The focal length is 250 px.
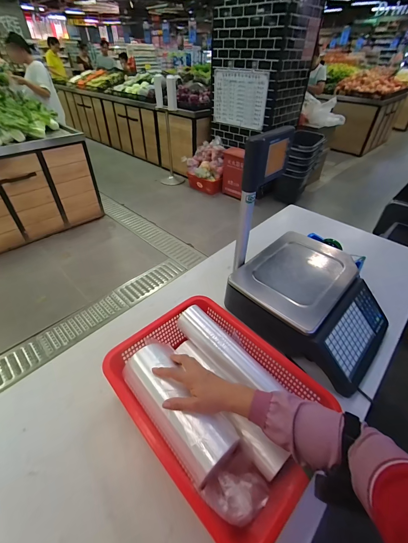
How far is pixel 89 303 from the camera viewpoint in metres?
2.003

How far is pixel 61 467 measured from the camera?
0.493m

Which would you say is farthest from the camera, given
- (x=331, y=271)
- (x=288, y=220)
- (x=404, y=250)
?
(x=288, y=220)

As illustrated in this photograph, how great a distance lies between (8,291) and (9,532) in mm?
2108

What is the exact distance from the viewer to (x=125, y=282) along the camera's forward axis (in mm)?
2191

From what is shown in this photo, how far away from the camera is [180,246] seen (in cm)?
256.0

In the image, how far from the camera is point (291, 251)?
0.795 meters

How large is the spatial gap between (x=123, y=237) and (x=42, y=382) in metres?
2.174

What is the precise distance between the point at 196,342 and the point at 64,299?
71.95 inches

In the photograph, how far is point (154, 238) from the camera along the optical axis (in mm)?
2668

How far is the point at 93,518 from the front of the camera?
44.1cm

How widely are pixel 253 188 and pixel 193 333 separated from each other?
377 mm

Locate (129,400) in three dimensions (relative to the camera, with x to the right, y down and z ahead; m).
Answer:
(-0.144, 0.248, 0.483)

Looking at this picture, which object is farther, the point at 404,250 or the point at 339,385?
the point at 404,250

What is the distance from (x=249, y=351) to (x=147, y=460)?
0.300 meters

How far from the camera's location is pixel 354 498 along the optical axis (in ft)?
1.095

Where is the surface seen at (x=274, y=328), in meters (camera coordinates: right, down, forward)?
(0.183, 0.148, 0.655)

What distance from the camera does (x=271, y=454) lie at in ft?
1.557

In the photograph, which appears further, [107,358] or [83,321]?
[83,321]

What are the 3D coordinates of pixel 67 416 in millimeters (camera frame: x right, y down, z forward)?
(-305, 323, 562)

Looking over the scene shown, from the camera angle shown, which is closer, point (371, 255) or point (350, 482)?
point (350, 482)

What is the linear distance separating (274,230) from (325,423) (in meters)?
1.178

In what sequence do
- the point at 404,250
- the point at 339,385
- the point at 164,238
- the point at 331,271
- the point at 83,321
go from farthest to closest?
the point at 164,238 > the point at 83,321 > the point at 404,250 > the point at 331,271 > the point at 339,385
